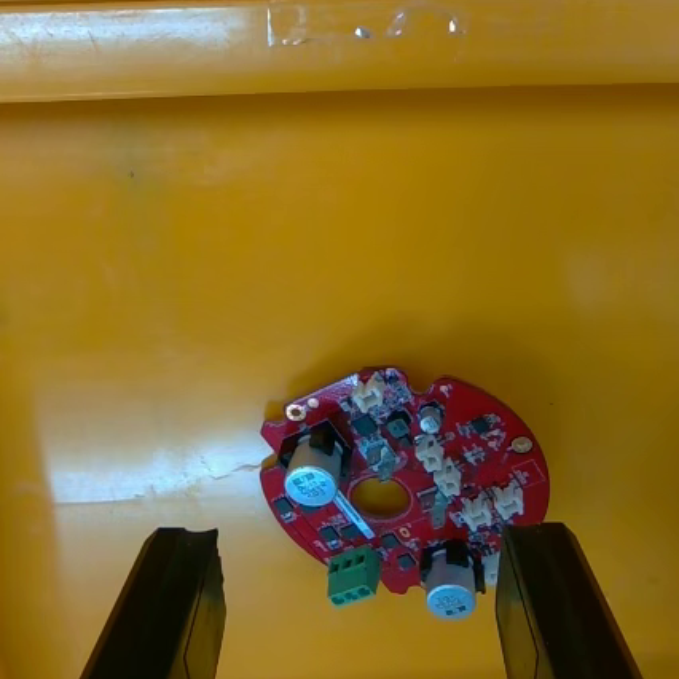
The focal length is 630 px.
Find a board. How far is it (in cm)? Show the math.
Position in the image: (408, 491)
Edges: (261, 475), (547, 509)
Apparent size = sqrt((547 - 261)^2 + (509 - 475)^2) = 288 px
Real size ≈ 9.2 cm
Distance from the camera = focal length * real size / apparent size = 630 * 9.2 / 288 = 20.1 cm
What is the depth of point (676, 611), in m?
0.24
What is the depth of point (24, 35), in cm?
10.0
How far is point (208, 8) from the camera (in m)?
0.10
